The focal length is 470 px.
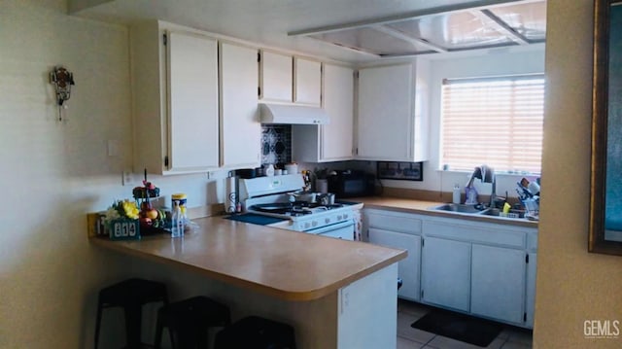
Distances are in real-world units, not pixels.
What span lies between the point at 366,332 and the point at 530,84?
2.78 m

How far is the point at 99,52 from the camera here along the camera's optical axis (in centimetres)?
298

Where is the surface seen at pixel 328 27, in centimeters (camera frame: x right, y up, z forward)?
(12, 95, 303)

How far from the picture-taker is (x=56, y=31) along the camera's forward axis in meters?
2.76

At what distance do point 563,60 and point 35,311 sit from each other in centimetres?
293

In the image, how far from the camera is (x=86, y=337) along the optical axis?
298 centimetres

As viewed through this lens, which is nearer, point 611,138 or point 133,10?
point 611,138

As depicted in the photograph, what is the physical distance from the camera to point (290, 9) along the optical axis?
8.60 feet

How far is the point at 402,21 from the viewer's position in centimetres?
282

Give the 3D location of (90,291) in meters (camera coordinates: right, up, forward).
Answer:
(-1.41, -0.75, 3.01)

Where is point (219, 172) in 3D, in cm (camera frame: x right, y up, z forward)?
(-74, 2, 377)

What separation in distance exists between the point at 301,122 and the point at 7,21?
214 centimetres

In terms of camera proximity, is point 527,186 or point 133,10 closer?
point 133,10

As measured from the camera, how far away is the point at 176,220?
3.01 m

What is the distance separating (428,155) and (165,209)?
259 cm

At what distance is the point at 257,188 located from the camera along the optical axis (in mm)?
3943

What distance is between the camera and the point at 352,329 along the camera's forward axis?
229cm

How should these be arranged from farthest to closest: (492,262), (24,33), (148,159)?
1. (492,262)
2. (148,159)
3. (24,33)

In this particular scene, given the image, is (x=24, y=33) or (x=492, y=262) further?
(x=492, y=262)

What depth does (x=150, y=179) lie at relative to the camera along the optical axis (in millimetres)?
3279

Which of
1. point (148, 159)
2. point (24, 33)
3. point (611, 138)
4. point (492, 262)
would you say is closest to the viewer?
point (611, 138)

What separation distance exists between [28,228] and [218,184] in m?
1.40

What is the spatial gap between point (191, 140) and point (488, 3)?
6.52 feet
